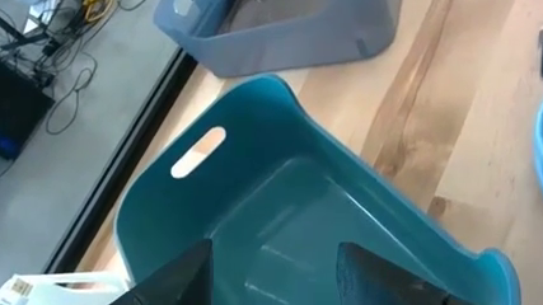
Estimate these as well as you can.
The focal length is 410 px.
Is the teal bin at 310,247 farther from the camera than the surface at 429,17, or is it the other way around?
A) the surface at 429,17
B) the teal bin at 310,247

A) the surface at 429,17

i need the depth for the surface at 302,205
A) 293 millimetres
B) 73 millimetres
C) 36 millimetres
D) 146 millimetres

A) 293 millimetres

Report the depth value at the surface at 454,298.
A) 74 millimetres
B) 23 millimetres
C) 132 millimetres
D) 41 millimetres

A) 74 millimetres

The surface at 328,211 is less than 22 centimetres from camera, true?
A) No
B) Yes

A) No

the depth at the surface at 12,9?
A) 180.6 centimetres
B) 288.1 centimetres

B) 288.1 centimetres

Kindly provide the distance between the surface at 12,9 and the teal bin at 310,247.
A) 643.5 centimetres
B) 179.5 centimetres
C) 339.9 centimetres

C) 339.9 centimetres

